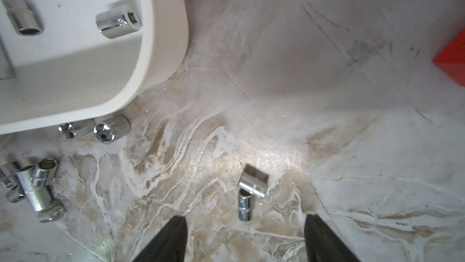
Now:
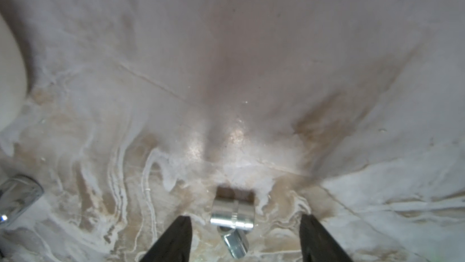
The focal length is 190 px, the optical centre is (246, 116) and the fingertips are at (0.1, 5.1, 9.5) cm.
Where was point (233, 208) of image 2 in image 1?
[254, 181]
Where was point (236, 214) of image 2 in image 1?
[256, 185]
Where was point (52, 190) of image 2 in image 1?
[136, 133]
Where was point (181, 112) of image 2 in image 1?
[248, 110]
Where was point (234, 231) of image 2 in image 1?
[250, 198]
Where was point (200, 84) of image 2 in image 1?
[265, 99]
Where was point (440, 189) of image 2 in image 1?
[383, 210]
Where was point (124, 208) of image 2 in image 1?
[177, 162]
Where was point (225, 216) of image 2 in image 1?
[248, 184]
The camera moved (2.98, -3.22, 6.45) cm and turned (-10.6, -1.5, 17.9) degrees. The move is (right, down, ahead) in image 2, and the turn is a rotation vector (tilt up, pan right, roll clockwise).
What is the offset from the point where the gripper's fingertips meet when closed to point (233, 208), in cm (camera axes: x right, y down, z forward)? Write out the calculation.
Same point in image 1: (254, 181)
Lens distortion: small
Without the rotation = (254, 181) rotated by (10.6, 1.5, -17.9) degrees = (272, 138)
Disparity in y = 138 - 208 = -70 px
Pixels from centre = 138 - 116 = 22 px
Depth = (focal length * move down - pixels from centre * move ahead) / disparity = (190 * (-3.22) - 22 * 6.45) / (-70) = (-611.8 - 141.9) / (-70) = -753.7 / (-70) = 10.8 cm
Right of the camera: about -0.7 cm
Down from the camera: about 4.9 cm
Offset = (right, down, depth) - fingertips = (-0.7, 4.9, 10.8) - (0.1, 5.1, 9.5) = (-0.8, -0.2, 1.3) cm
Between the fingers? maybe
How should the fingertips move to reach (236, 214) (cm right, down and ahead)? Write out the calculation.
Same point in image 1: (256, 185)
Lens distortion: small
Without the rotation = (256, 185) rotated by (10.6, 1.5, -17.9) degrees = (275, 141)
Disparity in y = 141 - 214 = -73 px
Pixels from centre = 141 - 116 = 25 px
Depth = (focal length * move down - pixels from centre * move ahead) / disparity = (190 * (-3.22) - 25 * 6.45) / (-73) = (-611.8 - 161.25) / (-73) = -773.05 / (-73) = 10.6 cm
Right of the camera: about -0.5 cm
Down from the camera: about 5.1 cm
Offset = (right, down, depth) - fingertips = (-0.5, 5.1, 10.6) - (0.1, 5.1, 9.5) = (-0.6, 0.0, 1.1) cm
Between the fingers? maybe
